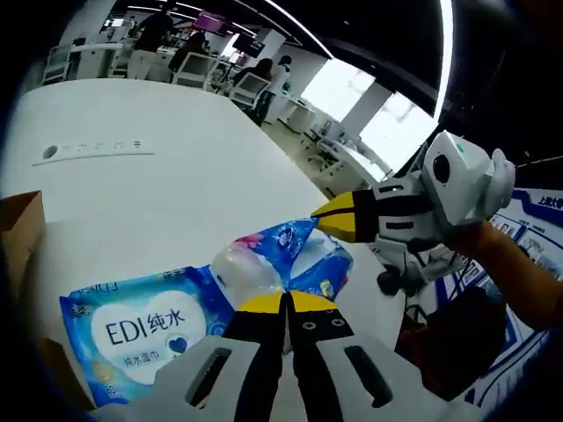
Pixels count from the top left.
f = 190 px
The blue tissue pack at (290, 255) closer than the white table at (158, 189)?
yes

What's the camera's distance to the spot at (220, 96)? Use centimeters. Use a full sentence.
The spot at (220, 96) is at a depth of 77.9 centimeters.

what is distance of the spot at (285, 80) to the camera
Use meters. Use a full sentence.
The distance from the camera to the spot at (285, 80) is 2.831 meters.

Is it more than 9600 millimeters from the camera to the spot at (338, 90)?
no

